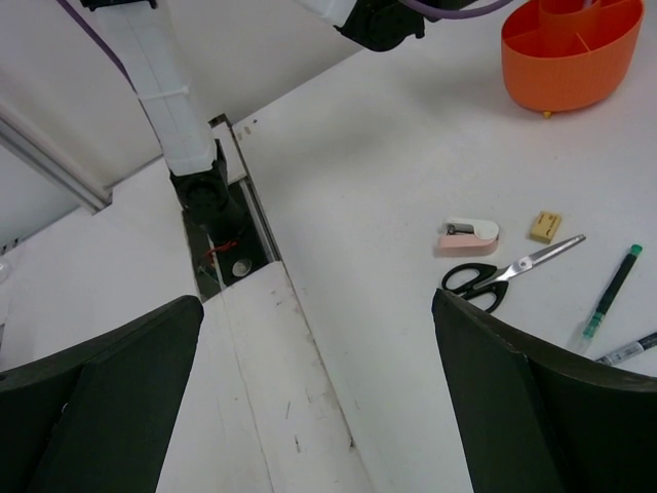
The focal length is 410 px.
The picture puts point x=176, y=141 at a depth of 47 cm.
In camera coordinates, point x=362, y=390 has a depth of 42 cm.
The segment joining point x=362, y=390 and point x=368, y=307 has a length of 10 cm.
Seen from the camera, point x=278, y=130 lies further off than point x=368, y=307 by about 26 cm.
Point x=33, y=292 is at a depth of 74 cm.
